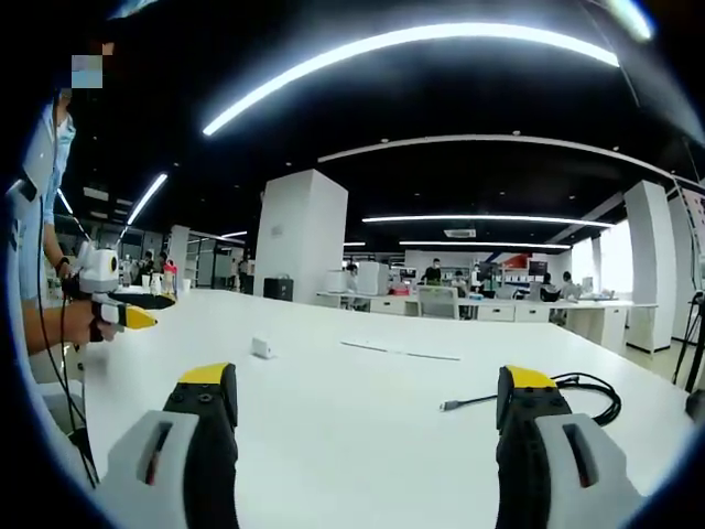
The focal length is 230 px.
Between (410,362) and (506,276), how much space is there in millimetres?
5700

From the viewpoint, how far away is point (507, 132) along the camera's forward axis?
6.840 ft

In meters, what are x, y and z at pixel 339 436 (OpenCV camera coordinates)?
(-0.026, 0.173, 0.193)

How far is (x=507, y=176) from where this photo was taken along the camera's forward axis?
3095mm

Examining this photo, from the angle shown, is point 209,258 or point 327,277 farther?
point 209,258

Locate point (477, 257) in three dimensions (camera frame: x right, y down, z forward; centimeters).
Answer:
(274.4, -28.5, 524.5)

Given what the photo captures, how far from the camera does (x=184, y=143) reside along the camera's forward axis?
2292 millimetres

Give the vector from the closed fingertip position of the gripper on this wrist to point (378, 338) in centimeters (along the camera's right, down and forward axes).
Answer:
(2.6, 14.6, 52.0)

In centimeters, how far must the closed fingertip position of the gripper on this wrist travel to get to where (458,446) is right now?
15.3

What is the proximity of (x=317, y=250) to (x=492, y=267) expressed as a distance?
4.22m

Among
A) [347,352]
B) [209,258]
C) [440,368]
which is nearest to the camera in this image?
[440,368]

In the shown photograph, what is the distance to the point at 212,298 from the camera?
1.19 meters

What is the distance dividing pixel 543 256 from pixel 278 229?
6.12 m

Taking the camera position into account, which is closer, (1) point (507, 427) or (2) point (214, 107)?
(1) point (507, 427)

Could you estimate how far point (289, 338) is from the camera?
57.3 centimetres

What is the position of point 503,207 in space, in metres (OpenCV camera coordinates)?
(2.917, -1.291, 4.168)

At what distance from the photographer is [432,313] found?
218.1 centimetres

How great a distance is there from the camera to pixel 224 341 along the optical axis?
459 mm

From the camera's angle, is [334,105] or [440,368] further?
[334,105]

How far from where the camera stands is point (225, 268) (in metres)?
5.08

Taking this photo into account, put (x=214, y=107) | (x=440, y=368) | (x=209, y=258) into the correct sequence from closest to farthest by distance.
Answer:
(x=440, y=368), (x=214, y=107), (x=209, y=258)

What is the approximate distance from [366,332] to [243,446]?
592 mm

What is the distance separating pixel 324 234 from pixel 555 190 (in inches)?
166.47

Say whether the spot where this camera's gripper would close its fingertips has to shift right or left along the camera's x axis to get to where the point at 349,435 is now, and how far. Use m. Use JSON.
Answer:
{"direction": "left", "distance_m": 0.028}

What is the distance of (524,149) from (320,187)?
315.5cm

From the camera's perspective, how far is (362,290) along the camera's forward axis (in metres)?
2.83

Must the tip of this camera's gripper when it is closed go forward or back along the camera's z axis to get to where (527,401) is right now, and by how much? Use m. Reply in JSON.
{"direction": "back", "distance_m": 0.062}
